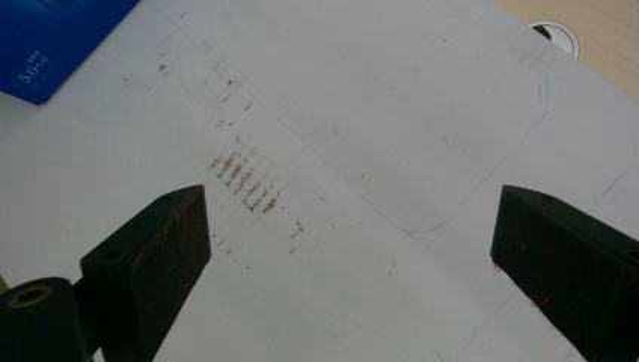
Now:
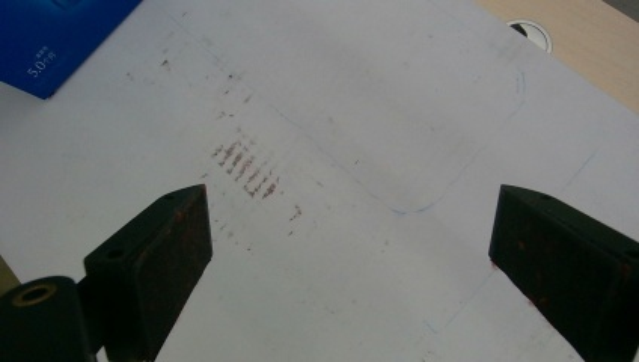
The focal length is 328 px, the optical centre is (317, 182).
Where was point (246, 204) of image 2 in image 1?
[245, 219]
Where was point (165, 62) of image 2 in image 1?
[162, 67]
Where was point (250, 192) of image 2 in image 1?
[250, 206]
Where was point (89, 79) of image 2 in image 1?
[85, 84]
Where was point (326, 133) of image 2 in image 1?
[330, 144]
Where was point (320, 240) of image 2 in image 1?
[322, 259]
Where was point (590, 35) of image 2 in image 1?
[622, 37]
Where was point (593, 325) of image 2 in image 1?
on the gripper
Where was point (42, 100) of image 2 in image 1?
[37, 106]
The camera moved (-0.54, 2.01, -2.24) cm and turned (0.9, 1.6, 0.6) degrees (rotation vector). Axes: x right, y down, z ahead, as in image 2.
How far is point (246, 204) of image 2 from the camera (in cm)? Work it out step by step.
Same point in image 1: (245, 219)
Lens distortion: small
Corrected for the turn = (245, 219) rotated by (-0.9, -1.6, -0.6) degrees = (236, 225)
Parallax in y = 225 - 204 = 21 px
Pixels from centre = 225 - 182 = 43 px
Depth = (focal length * move down - pixels from centre * move ahead) / parallax = (328 * 2.01 - 43 * (-2.24)) / 21 = (659.28 - (-96.32)) / 21 = 755.6 / 21 = 36.0 cm
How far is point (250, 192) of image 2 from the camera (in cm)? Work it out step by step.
Same point in image 1: (250, 206)
Lens distortion: small
Corrected for the turn = (250, 206) rotated by (-0.9, -1.6, -0.6) degrees = (241, 212)
Parallax in y = 212 - 192 = 20 px
Pixels from centre = 212 - 182 = 30 px
Depth = (focal length * move down - pixels from centre * move ahead) / parallax = (328 * 2.01 - 30 * (-2.24)) / 20 = (659.28 - (-67.2)) / 20 = 726.48 / 20 = 36.3 cm
